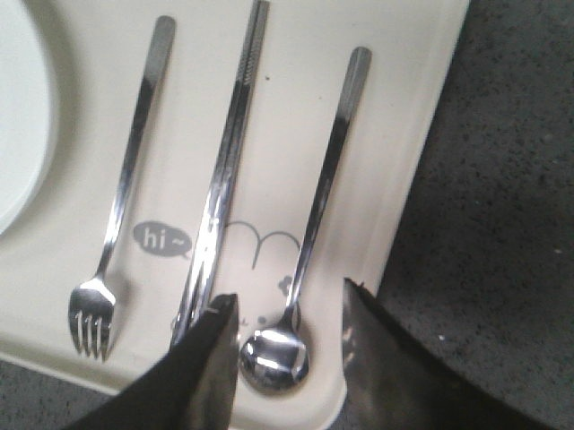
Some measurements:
**Could you work out how far sideways the hand has to go to line up with the thin shiny utensil at [218, 203]? A rough figure will do.**
4 cm left

**Looking at the wrist feed, should the fingers be moved up or down to point at the round white plate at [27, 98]?**
up

**What's the spacing between the jaw tips and the spoon at [273, 356]? A rough figure will do.**
about 12 cm

**Compared with the jaws, is the fork at [92, 302] on the left or the right?**
left

**What is the projected distance from the fingertips to the thin shiny utensil at [218, 203] along the approach direction? A rough figure will do.**
about 12 cm

**Please report the left/right offset of the round white plate from the gripper. A rough figure will do.**
14 cm left

